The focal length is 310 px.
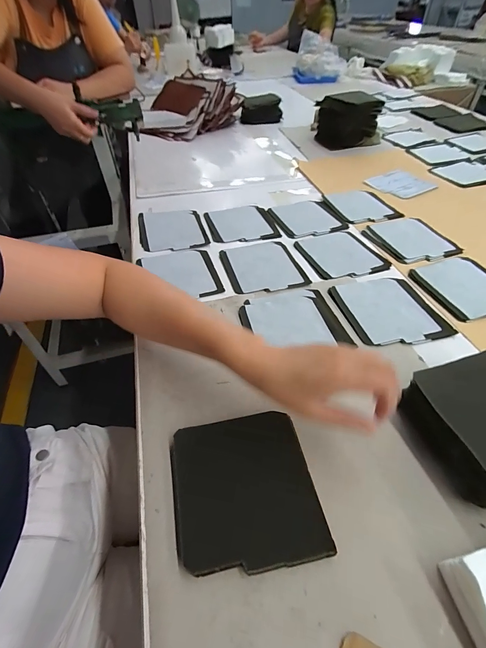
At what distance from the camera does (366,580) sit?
26.1 centimetres

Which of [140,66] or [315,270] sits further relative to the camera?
[140,66]

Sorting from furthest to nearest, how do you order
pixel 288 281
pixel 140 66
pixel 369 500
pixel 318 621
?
1. pixel 140 66
2. pixel 288 281
3. pixel 369 500
4. pixel 318 621

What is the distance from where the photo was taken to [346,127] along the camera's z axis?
936mm

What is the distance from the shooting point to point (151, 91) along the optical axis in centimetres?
138.6

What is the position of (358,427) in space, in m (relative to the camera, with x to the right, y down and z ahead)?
(0.110, 0.098, 0.294)

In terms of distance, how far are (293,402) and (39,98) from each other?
79.1 centimetres

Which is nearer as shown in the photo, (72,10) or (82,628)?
(82,628)

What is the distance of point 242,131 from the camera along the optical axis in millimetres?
1094

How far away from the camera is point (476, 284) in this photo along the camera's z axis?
1.656 ft

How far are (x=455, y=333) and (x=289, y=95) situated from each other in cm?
133.4

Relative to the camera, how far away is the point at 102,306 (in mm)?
375

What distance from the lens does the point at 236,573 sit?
0.865ft

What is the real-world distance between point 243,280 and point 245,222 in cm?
19.8

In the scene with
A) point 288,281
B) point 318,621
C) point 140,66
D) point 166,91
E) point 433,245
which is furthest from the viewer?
point 140,66

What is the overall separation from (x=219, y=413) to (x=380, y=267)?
391 mm

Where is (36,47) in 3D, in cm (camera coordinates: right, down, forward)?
(-52.1, -69.6, 77.6)

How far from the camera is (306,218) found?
0.672 metres

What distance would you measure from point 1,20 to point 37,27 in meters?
0.111

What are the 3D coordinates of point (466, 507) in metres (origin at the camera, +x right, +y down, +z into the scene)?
(0.214, 0.175, 0.294)

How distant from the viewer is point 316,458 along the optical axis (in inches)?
12.68

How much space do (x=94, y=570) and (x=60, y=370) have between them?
899 mm

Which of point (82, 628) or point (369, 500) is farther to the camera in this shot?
point (82, 628)
